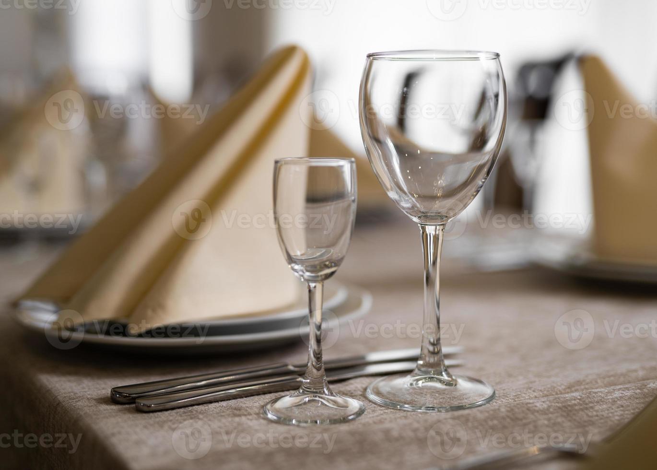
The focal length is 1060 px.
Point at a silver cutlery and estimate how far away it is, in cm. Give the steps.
Location: (257, 372)
Edges: (110, 393), (459, 346)
Span in the image = sqrt((459 - 110)^2 + (393 - 346)^2) = 352 px
Actual span ≈ 20.7 cm
Distance from the camera = focal length * actual span / span in the image = 1060 * 20.7 / 352 = 62.3 cm
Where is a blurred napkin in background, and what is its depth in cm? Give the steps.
Location: (197, 220)
Edges: (79, 321), (309, 64)
Span in the image = sqrt((309 - 79)^2 + (321 - 64)^2) = 345 px
Actual span ≈ 23.1 cm
Distance from the camera = focal length * actual span / span in the image = 1060 * 23.1 / 345 = 71.0 cm
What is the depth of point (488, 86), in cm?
59.1
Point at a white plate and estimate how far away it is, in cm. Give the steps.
Location: (205, 340)
Edges: (26, 327), (370, 306)
Span in the image = sqrt((370 - 26)^2 + (327 - 306)^2) = 345 px
Actual span ≈ 21.9 cm
Distance from the camera = focal length * actual span / span in the image = 1060 * 21.9 / 345 = 67.3 cm
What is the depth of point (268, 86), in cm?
74.2
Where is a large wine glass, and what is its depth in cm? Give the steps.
Location: (433, 182)
Edges: (430, 411), (433, 51)
Span in the image = sqrt((433 - 430)^2 + (411 - 51)^2) = 360 px
Actual span ≈ 20.3 cm
Distance from the camera = focal length * actual span / span in the image = 1060 * 20.3 / 360 = 59.8 cm
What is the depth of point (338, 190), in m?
0.592
